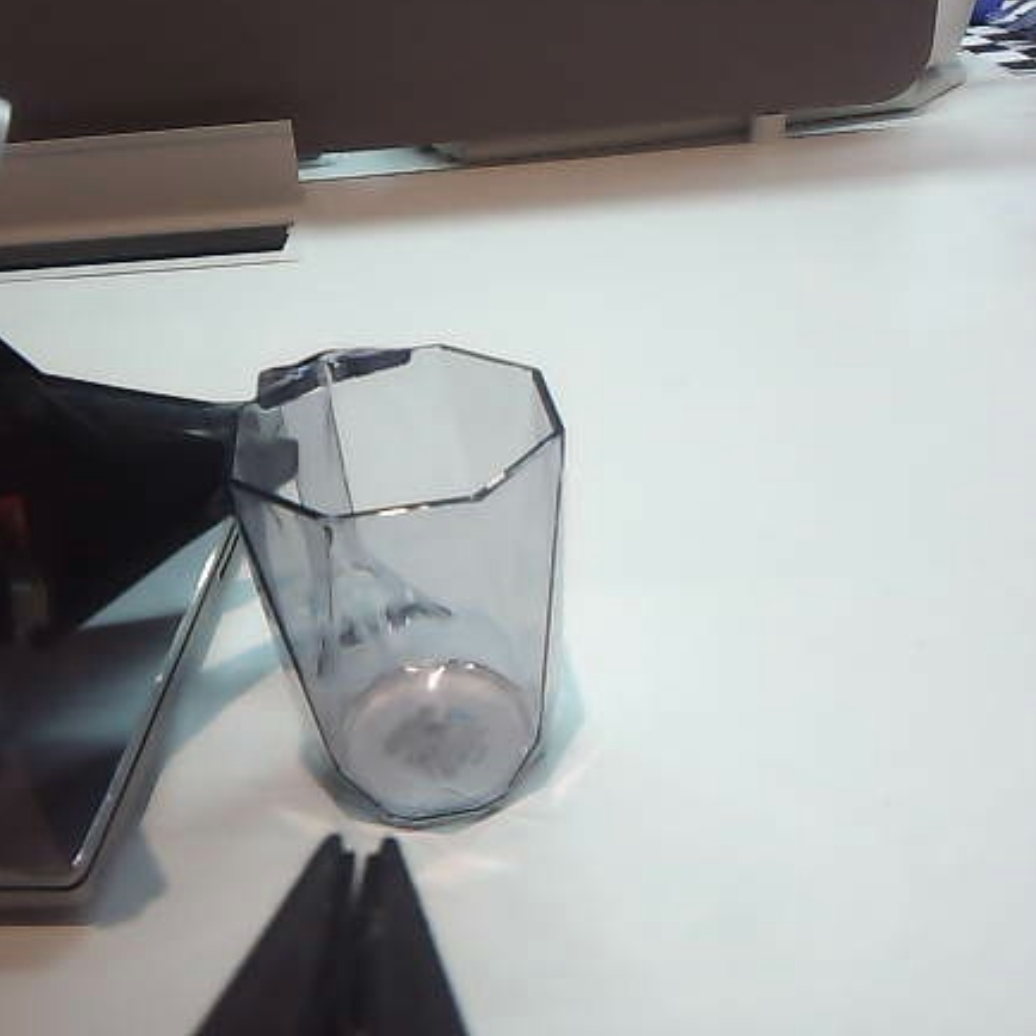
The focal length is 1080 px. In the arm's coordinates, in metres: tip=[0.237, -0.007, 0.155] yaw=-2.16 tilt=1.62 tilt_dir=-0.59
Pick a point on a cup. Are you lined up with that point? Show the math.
Cup: at (364, 581)
Going straight down, the gripper lands: below the image
Offset right in the image ≈ -0.023 m
Offset up in the image ≈ 0.133 m
Image right, in the arm's axes = (cos(yaw), sin(yaw)) = (cos(-2.16), sin(-2.16)) = (-0.556, -0.831)
Image up, in the arm's axes = (-sin(yaw), cos(yaw)) = (0.831, -0.556)
Move = offset right * image right + offset up * image up = -0.023 * (-0.556, -0.831) + 0.133 * (0.831, -0.556) = (0.123, -0.055) m
Goal = tip + move = (0.237, -0.007) + (0.123, -0.055) = (0.360, -0.062) m
Length of the move = sqrt(0.123^2 + (-0.055)^2) = 0.135 m
Lined up (within 0.02 m)? 0.135 >= 0.02, so no
